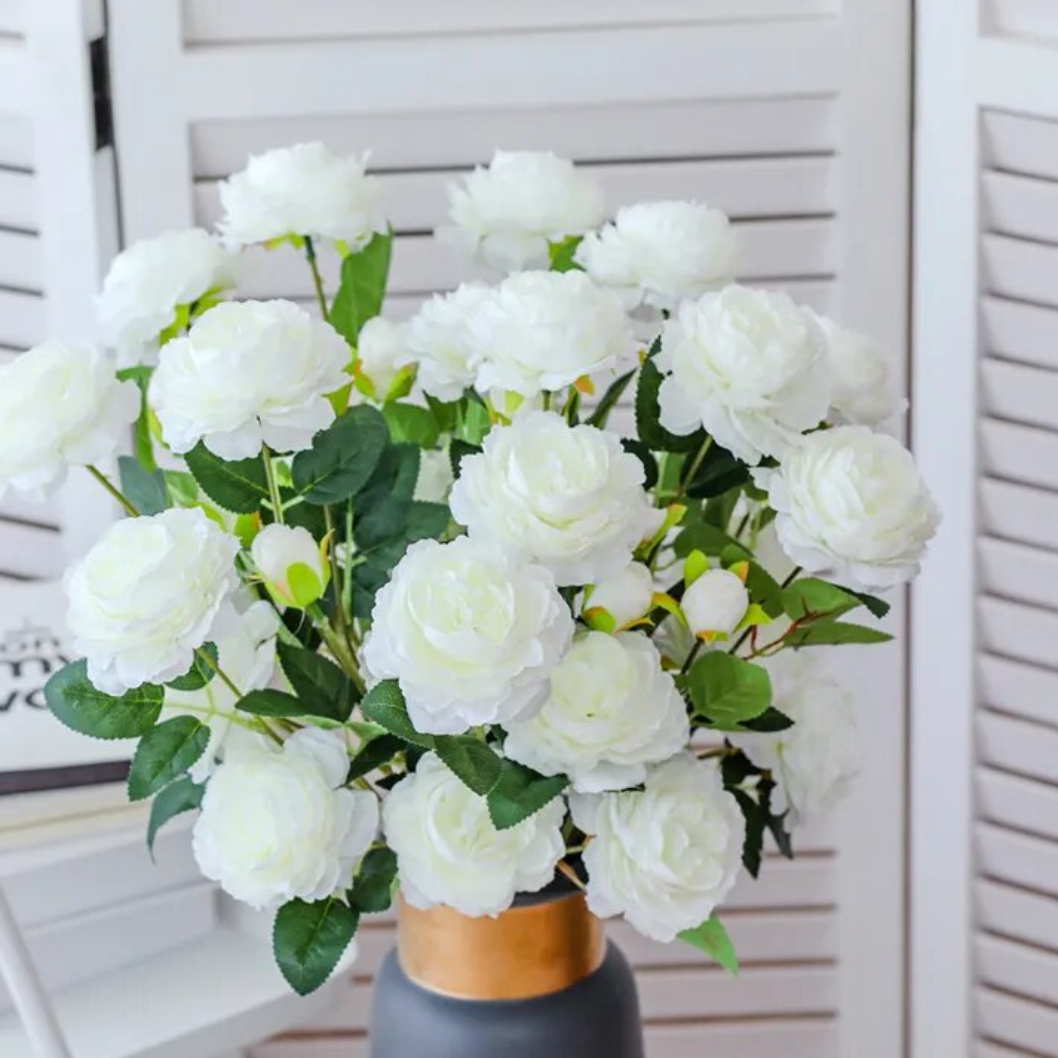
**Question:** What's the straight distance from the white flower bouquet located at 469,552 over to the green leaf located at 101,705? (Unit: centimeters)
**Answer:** 21 cm

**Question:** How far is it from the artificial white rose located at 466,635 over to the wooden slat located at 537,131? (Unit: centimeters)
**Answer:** 67 cm

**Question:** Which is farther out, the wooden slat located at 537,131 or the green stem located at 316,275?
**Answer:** The wooden slat

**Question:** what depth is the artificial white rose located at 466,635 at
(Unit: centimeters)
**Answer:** 123 cm

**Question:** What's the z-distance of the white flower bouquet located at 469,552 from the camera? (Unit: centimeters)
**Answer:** 126 cm

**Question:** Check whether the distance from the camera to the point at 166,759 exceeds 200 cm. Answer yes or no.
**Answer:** No

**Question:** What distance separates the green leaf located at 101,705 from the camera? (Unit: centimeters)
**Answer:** 136 cm

